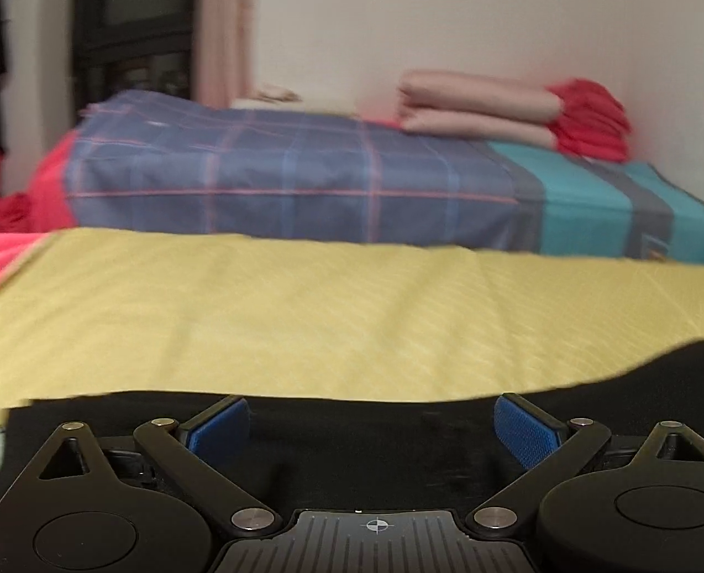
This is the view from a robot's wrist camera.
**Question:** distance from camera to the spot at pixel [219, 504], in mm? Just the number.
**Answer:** 65

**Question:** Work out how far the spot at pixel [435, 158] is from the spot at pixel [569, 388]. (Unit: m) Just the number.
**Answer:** 0.741

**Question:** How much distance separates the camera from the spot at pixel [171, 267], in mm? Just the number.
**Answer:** 345

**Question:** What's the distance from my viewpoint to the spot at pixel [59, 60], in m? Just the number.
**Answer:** 1.288

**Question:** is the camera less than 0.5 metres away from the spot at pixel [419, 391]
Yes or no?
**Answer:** yes

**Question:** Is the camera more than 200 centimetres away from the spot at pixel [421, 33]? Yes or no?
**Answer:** no

